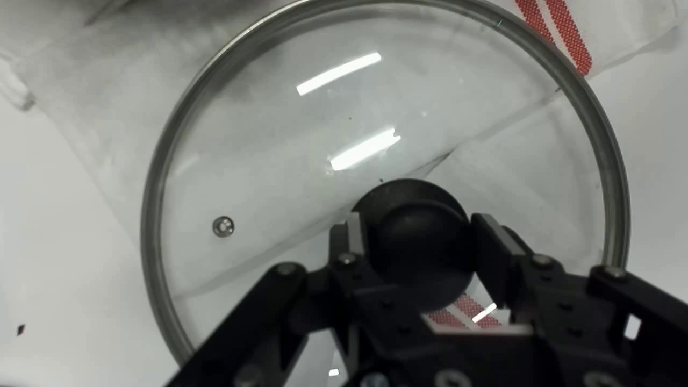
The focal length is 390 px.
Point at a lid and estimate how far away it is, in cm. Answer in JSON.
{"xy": [364, 93], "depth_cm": 22.5}
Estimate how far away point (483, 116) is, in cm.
23.2
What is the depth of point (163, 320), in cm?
20.1
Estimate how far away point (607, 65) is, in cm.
23.7
